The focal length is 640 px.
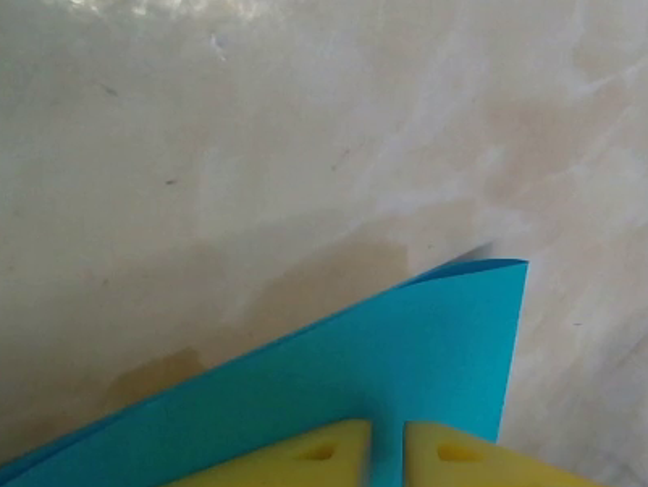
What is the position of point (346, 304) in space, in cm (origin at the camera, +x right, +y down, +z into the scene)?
(0.3, 0.8, 8.1)

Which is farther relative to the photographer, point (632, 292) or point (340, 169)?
point (632, 292)

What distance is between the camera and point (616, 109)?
0.10 metres

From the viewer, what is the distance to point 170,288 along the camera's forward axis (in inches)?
2.53

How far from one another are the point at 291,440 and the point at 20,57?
5.6cm

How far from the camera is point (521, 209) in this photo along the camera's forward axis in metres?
0.10

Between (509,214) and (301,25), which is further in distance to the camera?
(509,214)

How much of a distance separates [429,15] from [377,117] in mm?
13

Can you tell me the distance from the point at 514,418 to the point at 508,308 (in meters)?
0.03

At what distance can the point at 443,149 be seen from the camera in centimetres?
8.1

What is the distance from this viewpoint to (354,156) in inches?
2.84

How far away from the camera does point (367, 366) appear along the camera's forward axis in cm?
8.7

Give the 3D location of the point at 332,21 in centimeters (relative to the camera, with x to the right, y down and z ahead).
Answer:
(0.1, -2.2, 6.3)

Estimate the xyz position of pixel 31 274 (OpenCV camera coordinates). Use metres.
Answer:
(-0.024, 0.003, 0.055)

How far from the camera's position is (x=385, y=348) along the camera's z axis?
0.09 metres

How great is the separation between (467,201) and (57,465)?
5.8 centimetres

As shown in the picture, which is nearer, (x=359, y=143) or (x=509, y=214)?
(x=359, y=143)

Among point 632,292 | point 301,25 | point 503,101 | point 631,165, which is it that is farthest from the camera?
point 632,292

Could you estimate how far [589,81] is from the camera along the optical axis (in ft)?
0.31

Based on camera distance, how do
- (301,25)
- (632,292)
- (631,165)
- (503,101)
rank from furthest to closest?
(632,292) → (631,165) → (503,101) → (301,25)

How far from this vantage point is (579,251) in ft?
0.38
